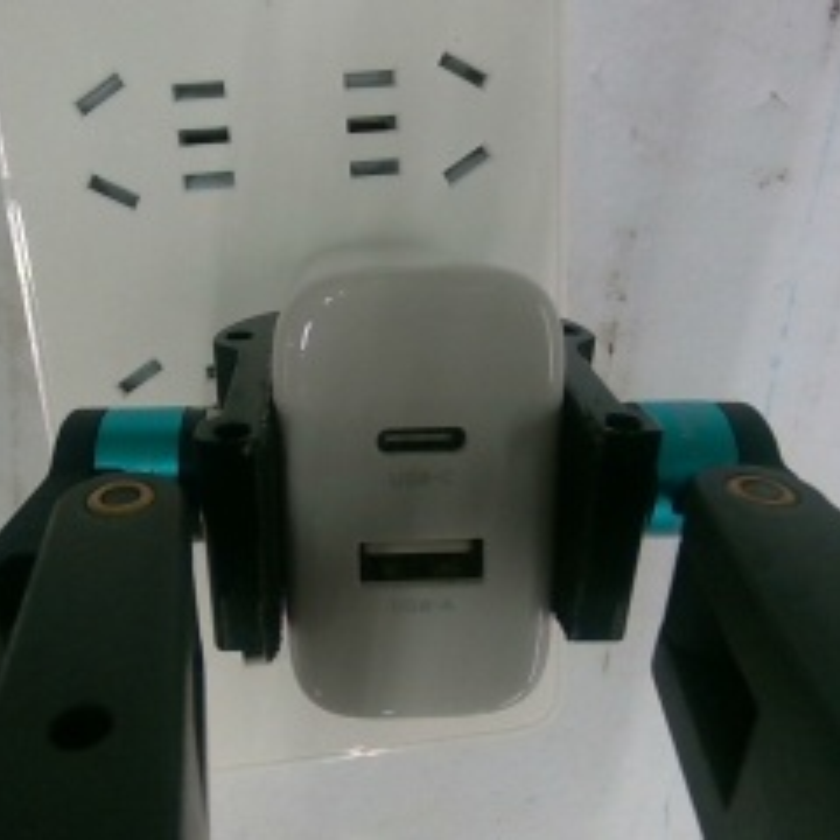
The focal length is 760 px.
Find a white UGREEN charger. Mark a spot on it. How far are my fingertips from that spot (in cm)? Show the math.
Where the fingertips would meet: pixel (395, 463), depth ≈ 11.2 cm
White UGREEN charger: pixel (414, 341), depth ≈ 8.5 cm
Ahead = object depth - fingertip depth = 8.5 - 11.2 = -2.7 cm
Right of the fingertips ≈ 0.0 cm
Down from the fingertips ≈ -1.5 cm
Total distance = sqrt(ahead^2 + right^2 + down^2) = sqrt((-2.7)^2 + 0.0^2 + (-1.5)^2) = 3.1 cm
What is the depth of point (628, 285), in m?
0.156
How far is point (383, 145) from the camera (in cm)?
11.6
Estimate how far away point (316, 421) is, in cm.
8.6
